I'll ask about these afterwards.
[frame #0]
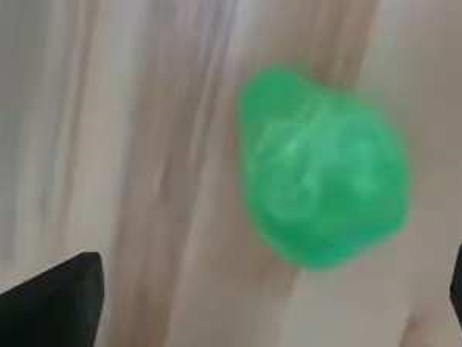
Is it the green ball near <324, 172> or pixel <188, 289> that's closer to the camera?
green ball near <324, 172>
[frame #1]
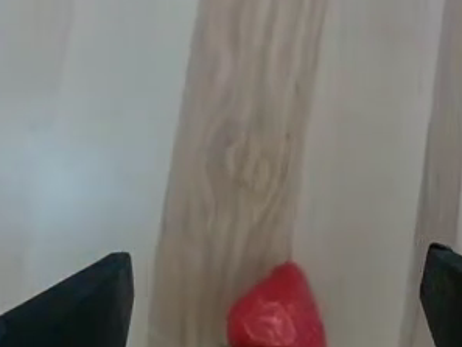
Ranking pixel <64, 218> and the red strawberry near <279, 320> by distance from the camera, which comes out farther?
pixel <64, 218>
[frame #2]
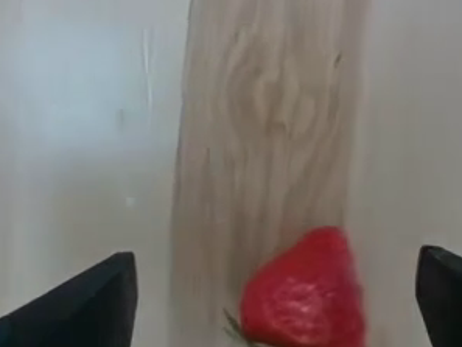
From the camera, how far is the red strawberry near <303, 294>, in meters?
0.120
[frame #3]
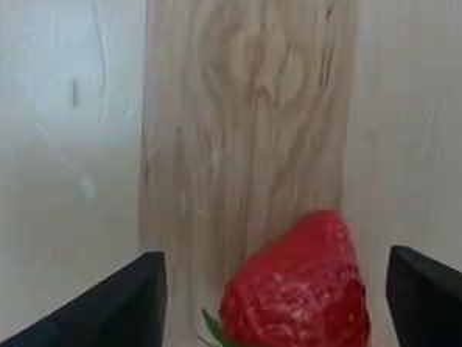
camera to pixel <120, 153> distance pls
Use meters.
0.112
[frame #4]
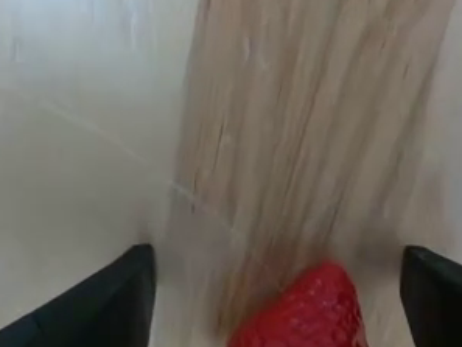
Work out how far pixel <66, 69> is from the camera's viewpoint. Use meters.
0.089
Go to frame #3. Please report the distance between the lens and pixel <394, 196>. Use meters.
0.116
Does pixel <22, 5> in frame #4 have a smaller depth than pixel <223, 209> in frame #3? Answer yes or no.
yes
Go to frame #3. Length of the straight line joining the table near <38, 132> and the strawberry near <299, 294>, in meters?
0.066
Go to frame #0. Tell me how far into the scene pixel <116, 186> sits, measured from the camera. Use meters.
0.188
